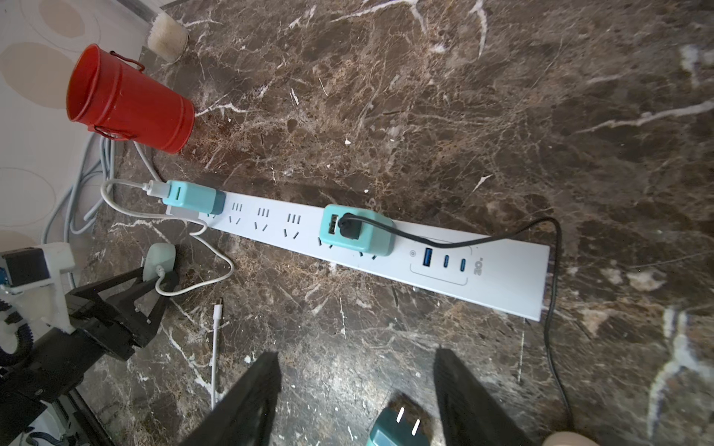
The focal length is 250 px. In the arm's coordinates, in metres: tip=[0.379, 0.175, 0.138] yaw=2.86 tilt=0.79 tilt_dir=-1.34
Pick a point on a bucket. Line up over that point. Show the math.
Bucket: pixel (120, 103)
Where the gripper would land: (425, 317)
Offset right in the image ≈ -0.358 m
Offset up in the image ≈ 0.235 m
Image right, in the arm's axes = (cos(yaw), sin(yaw)) = (cos(2.86), sin(2.86)) = (-0.961, 0.278)
Image up, in the arm's axes = (-sin(yaw), cos(yaw)) = (-0.278, -0.961)
Move = offset right × image right + offset up × image up = -0.358 × (-0.961, 0.278) + 0.235 × (-0.278, -0.961) = (0.279, -0.325) m
New position = tip + move = (0.379, 0.175) + (0.279, -0.325) = (0.658, -0.150) m
Distance to move = √(0.279² + (-0.325)²) = 0.428 m
Lined up already (within 0.02 m)? 0.428 ≥ 0.02, so no
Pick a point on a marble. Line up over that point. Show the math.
Marble: pixel (482, 115)
Where the gripper would land: (425, 317)
Offset right in the image ≈ 0.056 m
Offset up in the image ≈ 0.153 m
Image right, in the arm's axes = (cos(yaw), sin(yaw)) = (cos(2.86), sin(2.86)) = (-0.961, 0.278)
Image up, in the arm's axes = (-sin(yaw), cos(yaw)) = (-0.278, -0.961)
Move = offset right × image right + offset up × image up = 0.056 × (-0.961, 0.278) + 0.153 × (-0.278, -0.961) = (-0.096, -0.131) m
New position = tip + move = (0.379, 0.175) + (-0.096, -0.131) = (0.283, 0.044) m
Distance to move = √((-0.096)² + (-0.131)²) = 0.162 m
Lined up already (within 0.02 m)? 0.162 ≥ 0.02, so no
